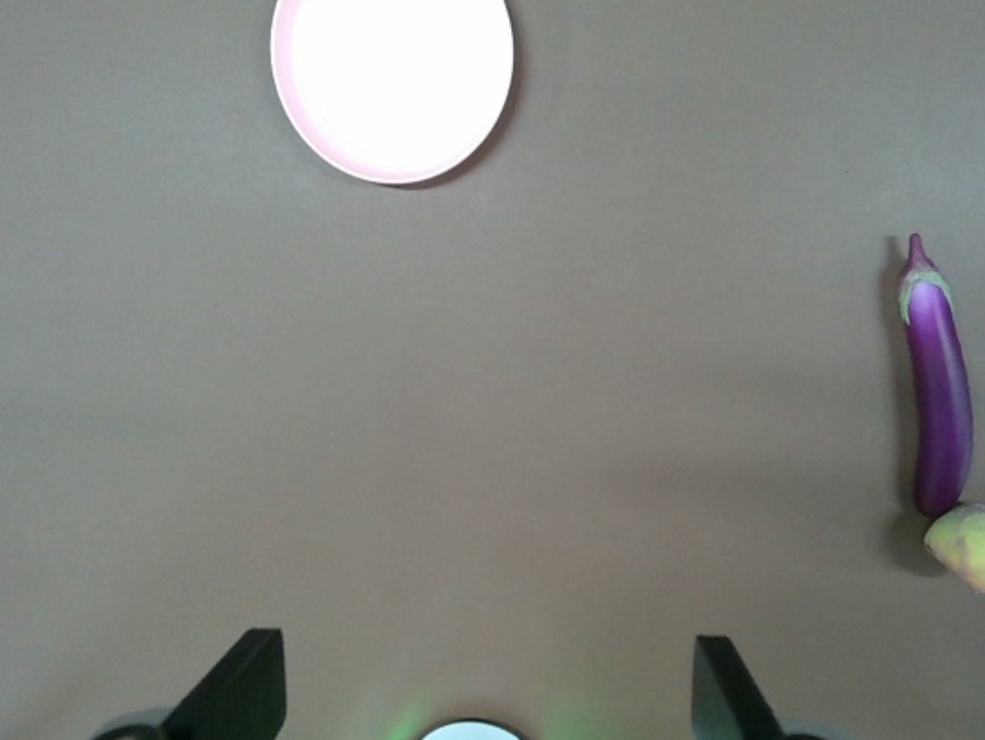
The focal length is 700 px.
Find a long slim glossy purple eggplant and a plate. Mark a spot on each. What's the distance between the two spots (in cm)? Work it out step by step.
Long slim glossy purple eggplant: pixel (924, 295), depth ≈ 56.0 cm
Plate: pixel (390, 61), depth ≈ 57.2 cm
Difference in the image plane ≈ 47.8 cm
Depth difference = 57.2 - 56.0 = 1.2 cm
Total distance = sqrt(difference in the image plane^2 + depth difference^2) = sqrt(47.8^2 + 1.2^2) = 47.8 cm
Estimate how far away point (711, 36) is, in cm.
56.0
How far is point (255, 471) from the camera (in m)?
0.67
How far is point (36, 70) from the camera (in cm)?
59.6
